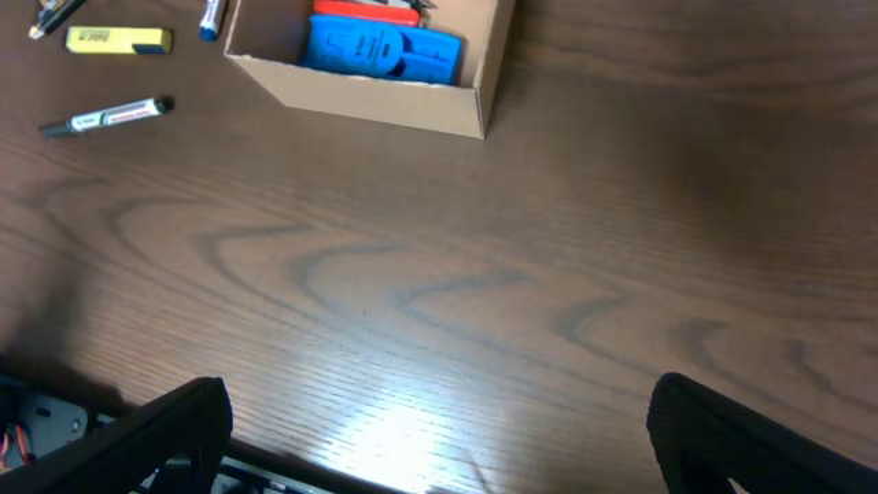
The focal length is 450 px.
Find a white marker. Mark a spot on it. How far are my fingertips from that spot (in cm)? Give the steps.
Where the fingertips would meet: pixel (434, 408), depth: about 9.5 cm
White marker: pixel (154, 107), depth: about 42.3 cm
Ahead = object depth - fingertip depth = 42.3 - 9.5 = 32.8 cm
Right of the fingertips: about -26.9 cm
Down from the fingertips: about -16.7 cm
Distance = sqrt(ahead^2 + right^2 + down^2) = sqrt(32.8^2 + (-26.9)^2 + (-16.7)^2) = 45.6 cm
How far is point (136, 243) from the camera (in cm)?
42.8
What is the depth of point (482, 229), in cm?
38.2
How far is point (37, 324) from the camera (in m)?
0.43
